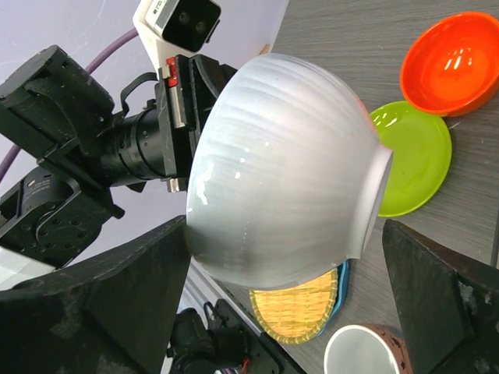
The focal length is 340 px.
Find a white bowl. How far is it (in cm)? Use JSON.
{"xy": [291, 164], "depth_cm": 12.7}
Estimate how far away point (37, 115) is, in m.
0.236
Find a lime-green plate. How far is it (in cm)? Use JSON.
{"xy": [413, 132], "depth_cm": 42.4}
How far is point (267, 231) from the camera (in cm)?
13.0
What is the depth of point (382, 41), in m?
0.498
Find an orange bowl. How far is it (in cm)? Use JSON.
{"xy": [457, 58], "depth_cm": 37.7}
